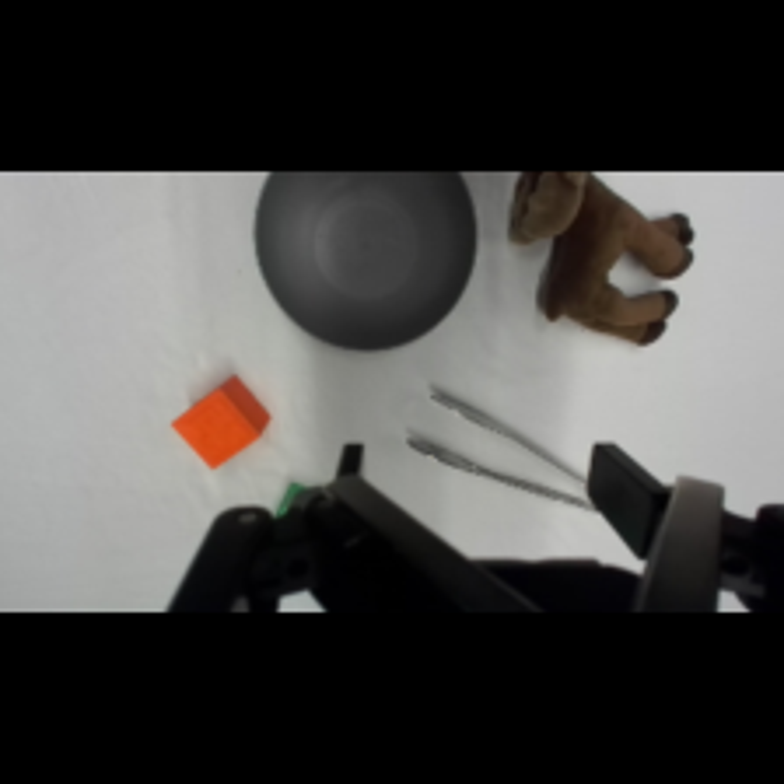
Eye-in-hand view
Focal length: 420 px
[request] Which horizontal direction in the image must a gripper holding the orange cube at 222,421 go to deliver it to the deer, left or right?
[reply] right
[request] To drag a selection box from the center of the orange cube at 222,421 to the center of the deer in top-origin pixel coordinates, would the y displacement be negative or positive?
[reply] negative
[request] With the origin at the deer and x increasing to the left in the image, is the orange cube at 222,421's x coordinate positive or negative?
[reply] positive
